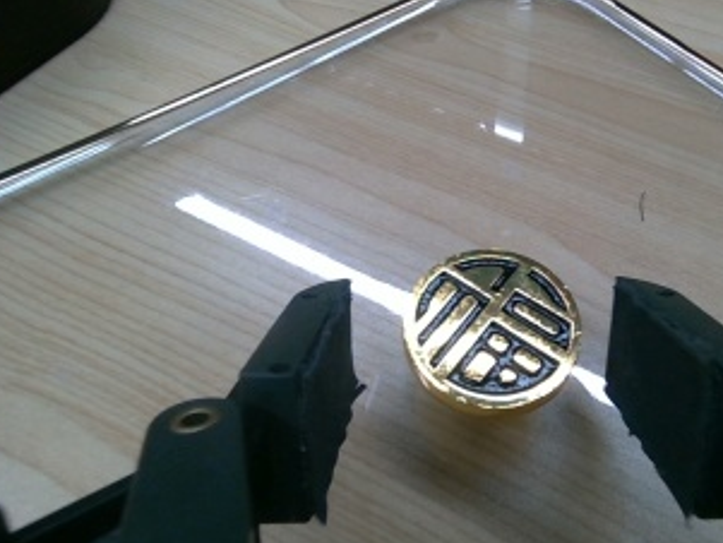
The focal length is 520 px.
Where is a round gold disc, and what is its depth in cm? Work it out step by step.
Position in the image: (491, 318)
Edges: (404, 331), (580, 331)
Span in pixels = 580 - 404 = 176 px
Actual span ≈ 3.2 cm
Distance from the camera = focal length · actual span / span in pixels = 520 · 3.2 / 176 = 9.5 cm
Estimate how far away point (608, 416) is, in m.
0.12
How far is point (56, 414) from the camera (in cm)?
11.7
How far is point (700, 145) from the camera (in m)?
0.16
